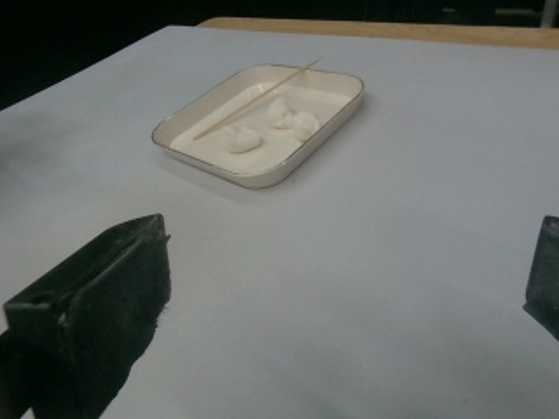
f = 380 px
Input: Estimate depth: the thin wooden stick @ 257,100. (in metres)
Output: 0.38 metres
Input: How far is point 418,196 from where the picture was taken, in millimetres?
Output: 233 millimetres
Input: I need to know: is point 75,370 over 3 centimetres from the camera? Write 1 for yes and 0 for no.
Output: 1
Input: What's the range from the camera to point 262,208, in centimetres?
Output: 26 centimetres
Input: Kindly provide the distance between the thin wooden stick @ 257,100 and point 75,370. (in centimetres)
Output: 34 centimetres
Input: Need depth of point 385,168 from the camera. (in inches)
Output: 10 inches
